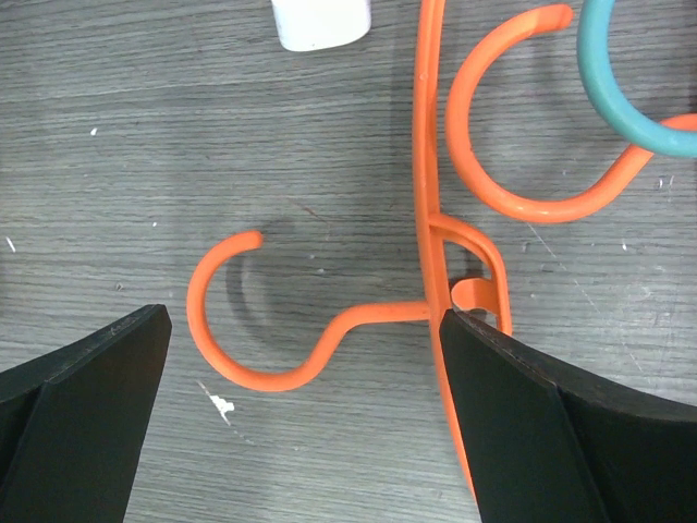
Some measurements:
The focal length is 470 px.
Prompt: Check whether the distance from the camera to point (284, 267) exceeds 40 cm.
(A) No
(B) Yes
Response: A

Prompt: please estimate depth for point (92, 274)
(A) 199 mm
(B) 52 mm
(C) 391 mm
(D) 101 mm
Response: A

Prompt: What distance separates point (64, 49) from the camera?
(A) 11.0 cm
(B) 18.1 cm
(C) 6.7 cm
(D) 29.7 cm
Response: B

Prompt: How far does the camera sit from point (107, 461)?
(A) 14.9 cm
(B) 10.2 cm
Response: B

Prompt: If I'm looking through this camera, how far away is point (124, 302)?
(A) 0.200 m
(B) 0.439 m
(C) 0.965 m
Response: A

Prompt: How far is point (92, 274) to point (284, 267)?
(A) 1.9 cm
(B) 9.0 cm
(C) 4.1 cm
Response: B

